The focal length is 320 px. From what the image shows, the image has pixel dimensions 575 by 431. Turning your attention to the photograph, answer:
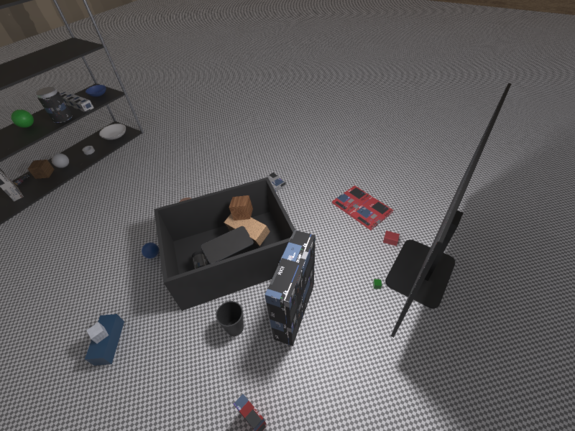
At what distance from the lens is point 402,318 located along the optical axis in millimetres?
705

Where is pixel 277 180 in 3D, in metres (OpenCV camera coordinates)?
(-0.041, -0.147, 1.338)

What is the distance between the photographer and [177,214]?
1091 mm

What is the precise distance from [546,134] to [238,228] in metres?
1.54

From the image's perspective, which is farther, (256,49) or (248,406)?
(256,49)

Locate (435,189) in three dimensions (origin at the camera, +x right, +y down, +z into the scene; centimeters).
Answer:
(60.3, -10.4, 129.5)

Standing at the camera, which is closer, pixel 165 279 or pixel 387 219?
pixel 165 279

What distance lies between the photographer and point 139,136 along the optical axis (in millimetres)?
1658

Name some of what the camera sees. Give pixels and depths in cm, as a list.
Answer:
- book (362, 207): 123.2 cm
- box (291, 287): 72.8 cm
- ball (150, 250): 109.0 cm
- block (241, 207): 102.4 cm

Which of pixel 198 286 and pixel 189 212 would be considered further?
pixel 189 212

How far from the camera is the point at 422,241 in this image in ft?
3.69

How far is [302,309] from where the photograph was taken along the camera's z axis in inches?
35.72

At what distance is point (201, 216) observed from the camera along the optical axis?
113.7 centimetres

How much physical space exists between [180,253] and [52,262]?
0.46 meters

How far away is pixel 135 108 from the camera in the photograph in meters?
1.86

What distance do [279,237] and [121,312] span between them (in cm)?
56.7

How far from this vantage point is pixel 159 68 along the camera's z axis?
2230 millimetres

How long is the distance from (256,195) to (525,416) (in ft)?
3.18
